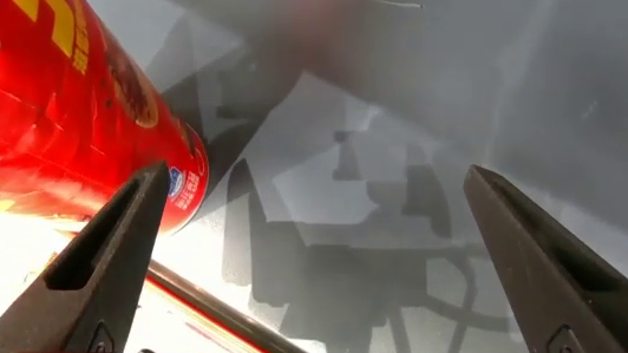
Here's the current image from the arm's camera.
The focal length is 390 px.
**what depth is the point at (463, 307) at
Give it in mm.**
181

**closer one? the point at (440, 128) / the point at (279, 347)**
point at (279, 347)

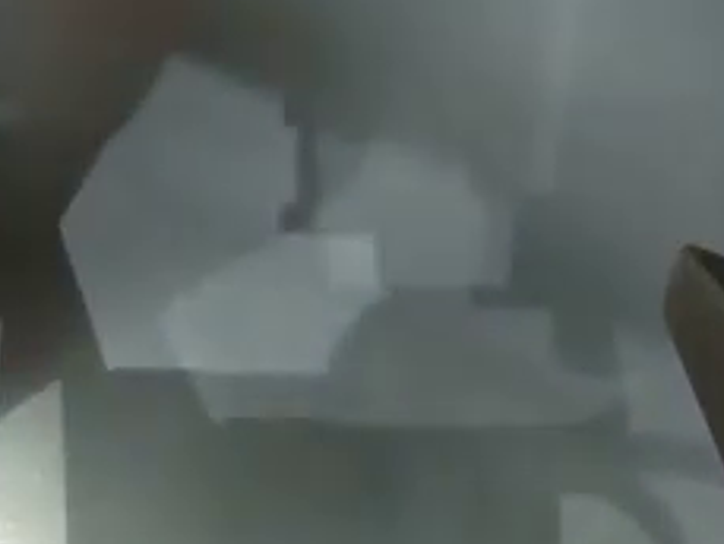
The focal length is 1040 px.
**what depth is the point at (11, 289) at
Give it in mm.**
183

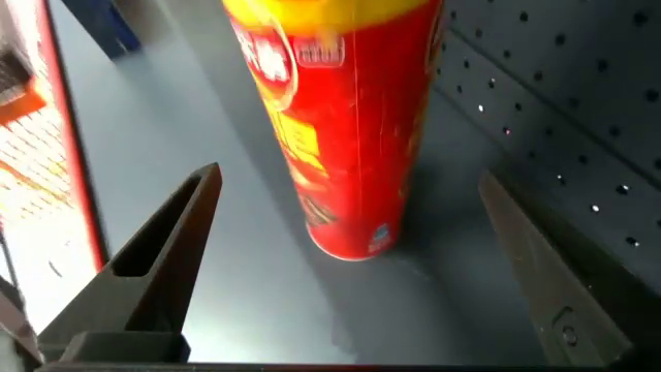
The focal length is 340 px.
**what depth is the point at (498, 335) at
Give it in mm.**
204

